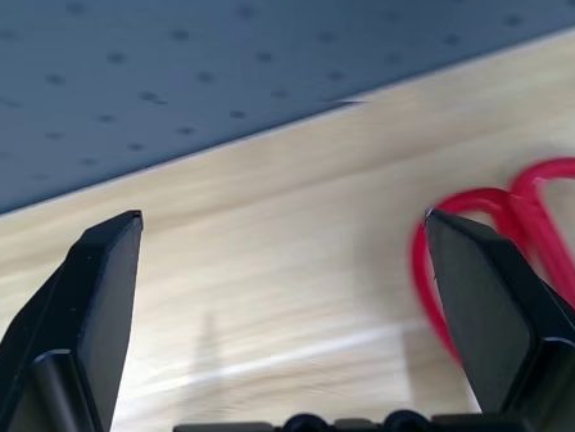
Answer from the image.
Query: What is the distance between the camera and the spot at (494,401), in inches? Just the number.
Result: 3.8
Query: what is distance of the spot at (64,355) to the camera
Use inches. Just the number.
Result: 3.0
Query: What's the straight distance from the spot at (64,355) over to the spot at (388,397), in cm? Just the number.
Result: 14.5
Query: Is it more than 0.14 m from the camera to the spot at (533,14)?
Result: yep
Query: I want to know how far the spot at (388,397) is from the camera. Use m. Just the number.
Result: 0.193
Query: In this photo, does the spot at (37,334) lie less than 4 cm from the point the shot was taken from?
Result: nope
